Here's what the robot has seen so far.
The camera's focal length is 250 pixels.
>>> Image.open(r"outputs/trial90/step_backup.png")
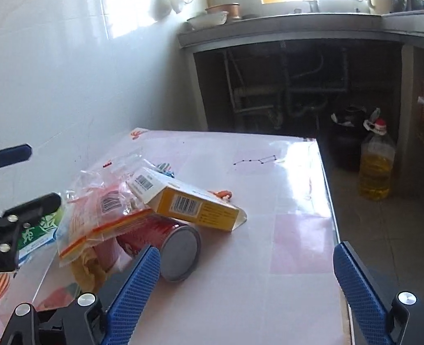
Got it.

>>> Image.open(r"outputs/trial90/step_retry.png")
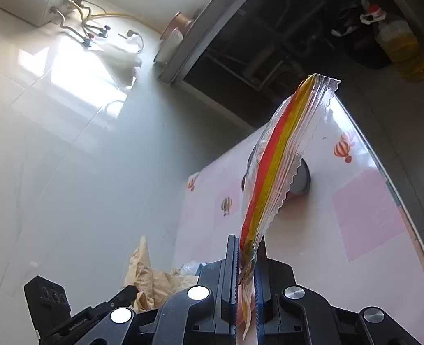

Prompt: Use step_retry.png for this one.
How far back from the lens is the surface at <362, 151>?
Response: Approx. 28.6 cm

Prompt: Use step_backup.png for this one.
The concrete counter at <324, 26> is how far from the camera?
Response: Approx. 88.8 cm

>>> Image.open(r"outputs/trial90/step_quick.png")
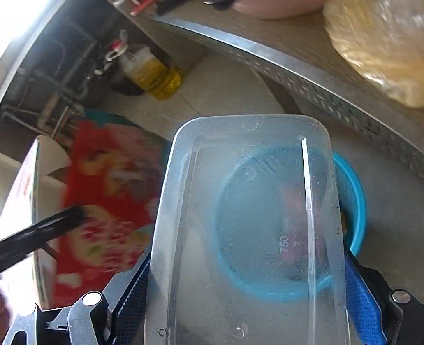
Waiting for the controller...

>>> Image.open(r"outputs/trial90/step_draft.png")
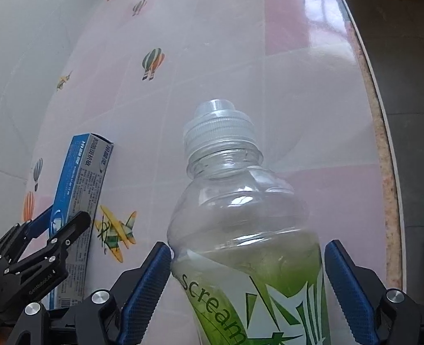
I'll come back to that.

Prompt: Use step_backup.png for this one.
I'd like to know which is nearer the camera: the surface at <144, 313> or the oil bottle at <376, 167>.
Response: The surface at <144, 313>

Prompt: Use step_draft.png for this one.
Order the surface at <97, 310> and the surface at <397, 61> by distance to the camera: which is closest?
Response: The surface at <97, 310>

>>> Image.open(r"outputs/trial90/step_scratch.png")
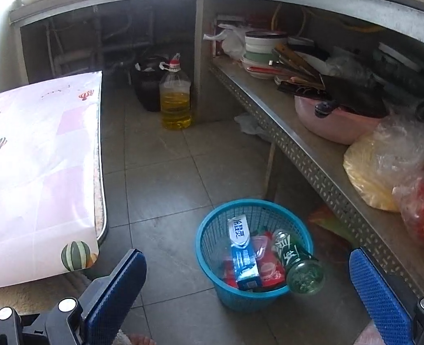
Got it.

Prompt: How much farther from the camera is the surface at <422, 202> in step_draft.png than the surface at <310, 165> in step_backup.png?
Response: 7.8 cm

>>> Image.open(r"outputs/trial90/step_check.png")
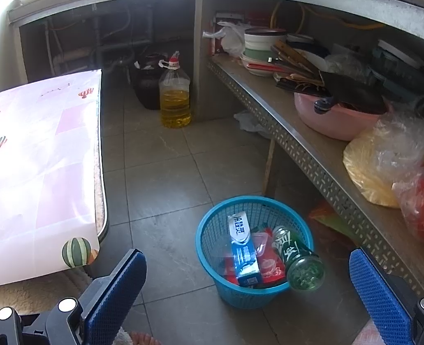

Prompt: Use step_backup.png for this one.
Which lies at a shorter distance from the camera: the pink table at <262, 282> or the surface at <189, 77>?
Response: The pink table at <262, 282>

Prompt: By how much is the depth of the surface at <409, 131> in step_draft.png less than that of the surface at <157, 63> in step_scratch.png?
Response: 71.2 cm

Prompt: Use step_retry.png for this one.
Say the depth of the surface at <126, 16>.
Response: Approx. 133.6 cm

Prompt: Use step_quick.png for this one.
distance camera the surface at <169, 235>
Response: Approx. 10.7 cm

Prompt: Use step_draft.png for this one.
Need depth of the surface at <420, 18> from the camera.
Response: Approx. 59.3 cm

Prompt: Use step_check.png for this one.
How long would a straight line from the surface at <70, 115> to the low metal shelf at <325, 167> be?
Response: Approx. 37.7 cm

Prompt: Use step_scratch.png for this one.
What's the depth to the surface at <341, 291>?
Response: Approx. 55.5 cm

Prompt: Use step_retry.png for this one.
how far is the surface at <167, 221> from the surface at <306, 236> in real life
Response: Approx. 56.6 cm

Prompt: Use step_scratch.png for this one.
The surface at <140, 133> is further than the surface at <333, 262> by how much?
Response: Approx. 58.5 cm

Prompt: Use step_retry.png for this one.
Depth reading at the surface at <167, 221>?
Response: Approx. 80.0 cm

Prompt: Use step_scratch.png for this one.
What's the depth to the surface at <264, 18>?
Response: Approx. 101.0 cm

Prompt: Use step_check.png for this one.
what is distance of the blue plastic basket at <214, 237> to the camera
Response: Approx. 54.9 cm

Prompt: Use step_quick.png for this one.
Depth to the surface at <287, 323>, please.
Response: Approx. 8.4 cm

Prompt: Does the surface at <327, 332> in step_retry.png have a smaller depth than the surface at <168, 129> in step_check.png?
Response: Yes

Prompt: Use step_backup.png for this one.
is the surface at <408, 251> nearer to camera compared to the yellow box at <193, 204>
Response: No

